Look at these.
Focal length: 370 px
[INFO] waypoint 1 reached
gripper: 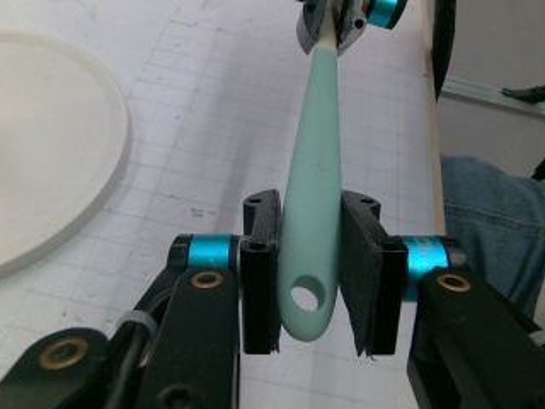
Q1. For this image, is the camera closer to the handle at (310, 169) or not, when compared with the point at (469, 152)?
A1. Yes.

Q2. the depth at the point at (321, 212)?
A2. It's about 0.099 m away.

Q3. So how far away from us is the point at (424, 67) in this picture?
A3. 0.342 m, roughly.

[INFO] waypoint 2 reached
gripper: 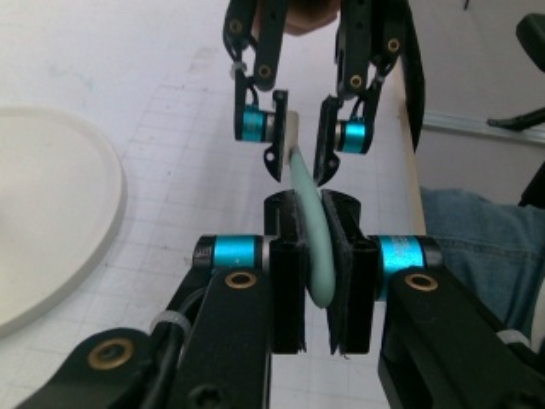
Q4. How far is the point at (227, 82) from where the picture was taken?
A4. Depth: 0.376 m.

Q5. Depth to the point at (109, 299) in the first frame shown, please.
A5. Close to 0.212 m.

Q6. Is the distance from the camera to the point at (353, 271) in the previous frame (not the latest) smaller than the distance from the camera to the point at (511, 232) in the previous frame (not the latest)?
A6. Yes.

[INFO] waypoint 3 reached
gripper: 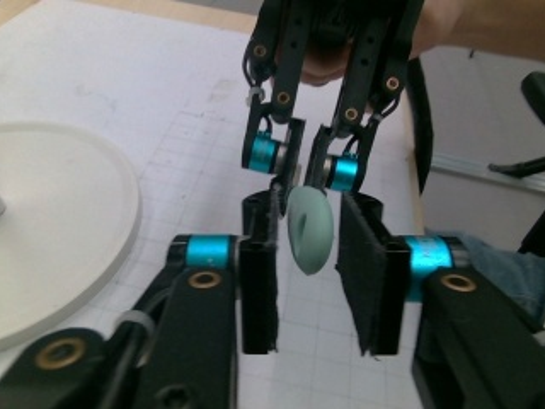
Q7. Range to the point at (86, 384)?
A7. Its depth is about 0.049 m.

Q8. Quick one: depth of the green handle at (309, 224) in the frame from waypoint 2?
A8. Roughly 0.095 m from the viewpoint.

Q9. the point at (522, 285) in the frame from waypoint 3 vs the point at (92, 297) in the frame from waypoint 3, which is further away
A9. My answer is the point at (522, 285) in the frame from waypoint 3.

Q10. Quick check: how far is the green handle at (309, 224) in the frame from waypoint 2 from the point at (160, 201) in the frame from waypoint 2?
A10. 0.213 m or so.

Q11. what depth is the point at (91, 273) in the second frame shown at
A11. It's 0.248 m away.

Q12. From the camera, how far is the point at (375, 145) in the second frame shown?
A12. The camera is 0.337 m from the point at (375, 145) in the second frame shown.

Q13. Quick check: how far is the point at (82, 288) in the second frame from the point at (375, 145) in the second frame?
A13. Around 0.262 m.

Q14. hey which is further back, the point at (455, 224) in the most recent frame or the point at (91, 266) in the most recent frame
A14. The point at (455, 224) in the most recent frame sits farther back.

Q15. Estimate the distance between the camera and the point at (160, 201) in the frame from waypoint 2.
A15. The depth is 0.285 m.

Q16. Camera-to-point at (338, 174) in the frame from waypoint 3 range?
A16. It's 0.159 m away.

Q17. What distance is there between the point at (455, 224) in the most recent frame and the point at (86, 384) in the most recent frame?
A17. The distance is about 1.262 m.

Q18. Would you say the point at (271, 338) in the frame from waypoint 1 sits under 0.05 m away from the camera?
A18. No.

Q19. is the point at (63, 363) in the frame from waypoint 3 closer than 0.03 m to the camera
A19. No.

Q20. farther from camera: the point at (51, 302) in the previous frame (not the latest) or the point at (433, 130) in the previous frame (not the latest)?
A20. The point at (433, 130) in the previous frame (not the latest) is farther.

